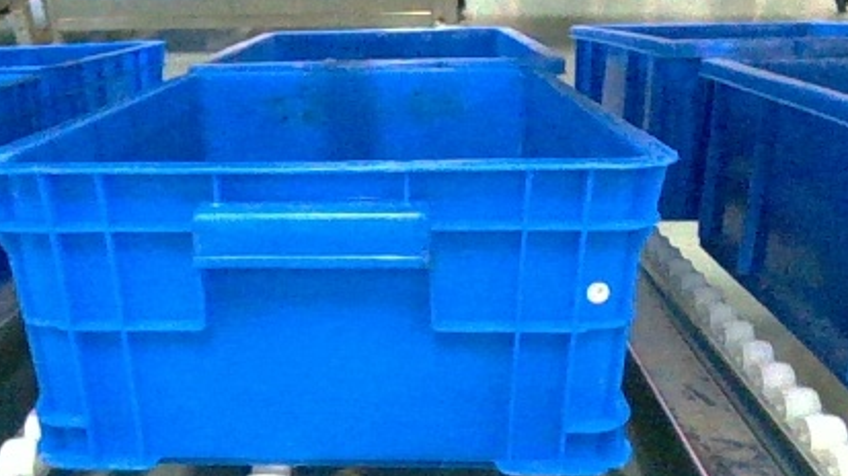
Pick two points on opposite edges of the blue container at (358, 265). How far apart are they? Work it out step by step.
Real size ≈ 29.1 cm
Edges: (13, 261), (636, 270)
Size in the image = √((636 - 13)² + (270 - 261)²) = 623 px
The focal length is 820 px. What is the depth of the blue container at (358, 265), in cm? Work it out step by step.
Distance from the camera = focal length · real size / size in the image = 820 · 29.1 / 623 = 38.3 cm
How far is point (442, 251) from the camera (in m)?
0.369
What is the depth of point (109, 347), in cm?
40.3
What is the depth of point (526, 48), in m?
0.891
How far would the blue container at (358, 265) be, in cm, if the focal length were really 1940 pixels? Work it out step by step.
Distance from the camera = focal length · real size / size in the image = 1940 · 29.1 / 623 = 90.6 cm
